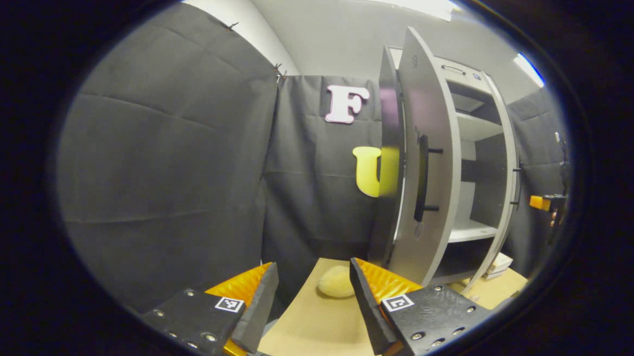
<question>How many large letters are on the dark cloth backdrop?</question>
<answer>Two letters</answer>
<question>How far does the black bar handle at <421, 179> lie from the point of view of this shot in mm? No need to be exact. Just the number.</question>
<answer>228</answer>
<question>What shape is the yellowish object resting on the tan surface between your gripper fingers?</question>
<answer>Rounded, roughly oval</answer>
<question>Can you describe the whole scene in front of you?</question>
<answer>My two gripper fingers, with orange parts and black-and-white markers, reach in from the bottom of a fisheye view. Beyond them is a light tan surface with a yellowish rounded object on it, backed by dark cloth with two large letters on it. On the right stands a grey and white cabinet with an open door and shelves inside.</answer>
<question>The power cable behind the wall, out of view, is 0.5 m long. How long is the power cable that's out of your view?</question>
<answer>The power cable is 0.5 m long.</answer>
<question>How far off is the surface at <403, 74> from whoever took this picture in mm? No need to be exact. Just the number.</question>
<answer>384</answer>
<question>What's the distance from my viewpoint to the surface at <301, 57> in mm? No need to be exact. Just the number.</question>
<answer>2320</answer>
